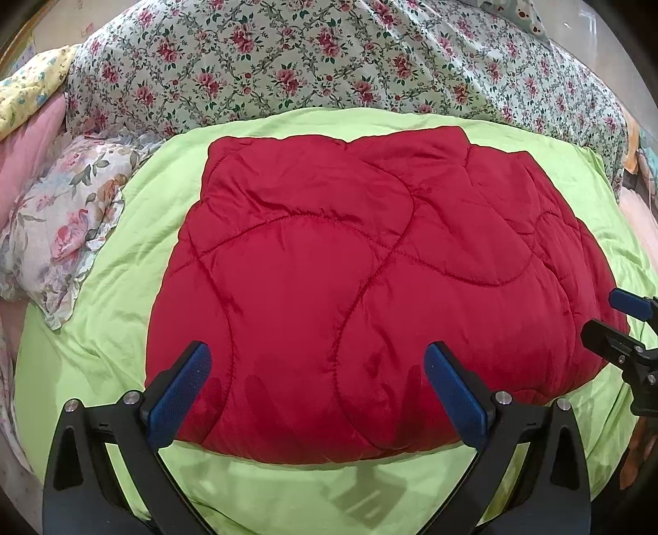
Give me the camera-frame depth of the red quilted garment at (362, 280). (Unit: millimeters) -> 152mm
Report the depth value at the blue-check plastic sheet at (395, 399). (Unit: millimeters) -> No blue-check plastic sheet in view, so I can't say.
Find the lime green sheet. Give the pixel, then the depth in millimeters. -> (136, 255), 297mm
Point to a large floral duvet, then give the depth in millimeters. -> (329, 62), 341mm
